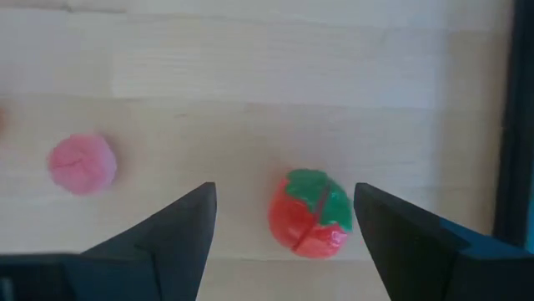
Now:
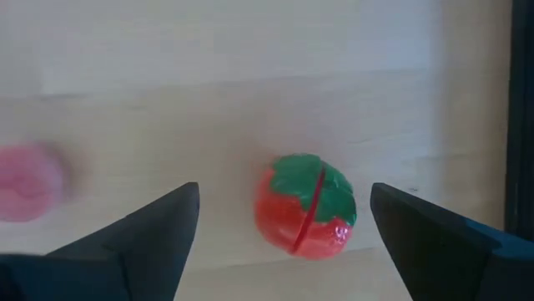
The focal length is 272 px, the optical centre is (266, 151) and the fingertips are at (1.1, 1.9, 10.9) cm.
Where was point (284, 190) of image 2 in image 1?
[295, 195]
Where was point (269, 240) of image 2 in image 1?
[277, 237]
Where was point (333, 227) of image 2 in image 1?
[330, 230]
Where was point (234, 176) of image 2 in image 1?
[253, 181]
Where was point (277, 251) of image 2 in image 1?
[282, 248]
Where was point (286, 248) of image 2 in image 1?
[290, 246]
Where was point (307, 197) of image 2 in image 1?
[313, 203]
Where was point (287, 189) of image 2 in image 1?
[298, 195]
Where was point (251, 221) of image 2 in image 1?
[265, 220]
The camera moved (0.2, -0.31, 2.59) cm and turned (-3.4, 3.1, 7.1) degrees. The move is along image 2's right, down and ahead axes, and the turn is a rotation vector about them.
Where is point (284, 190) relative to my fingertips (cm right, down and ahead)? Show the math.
Match in image 1: (295, 195)
Lens distortion: small, but there's too little parallax to triangulate reliably
Estimated depth ≈ 10.8 cm
Right of the camera = (x - centre x) · depth / focal length = (284 - 266) · 10.8 / 272 = 0.7 cm
Down from the camera = (y - centre y) · depth / focal length = (190 - 151) · 10.8 / 272 = 1.5 cm
From the fingertips = (right, down, depth) - fingertips = (0.7, 1.5, 10.8) - (1.1, 1.9, 10.9) = (-0.4, -0.4, -0.1) cm
Is that point where the fingertips would close? yes
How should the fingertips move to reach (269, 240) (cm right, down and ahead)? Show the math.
Match in image 1: (277, 237)
Lens distortion: small
Corrected for the turn = (277, 237) rotated by (3.4, -3.1, -7.1) degrees = (272, 218)
Parallax in y = 218 - 240 = -22 px
Pixels from centre = 218 - 151 = 67 px
Depth = (focal length · move down - pixels from centre · move ahead) / parallax = (272 · (-0.31) - 67 · 2.59) / (-22) = (-84.32 - 173.53) / (-22) = -257.85 / (-22) = 11.7 cm
Right of the camera = (x - centre x) · depth / focal length = (269 - 266) · 11.7 / 272 = 0.1 cm
Down from the camera = (y - centre y) · depth / focal length = (240 - 151) · 11.7 / 272 = 3.8 cm
From the fingertips = (right, down, depth) - fingertips = (0.1, 3.8, 11.7) - (1.1, 1.9, 10.9) = (-1.0, 1.9, 0.8) cm
Is that point where the fingertips would close? no
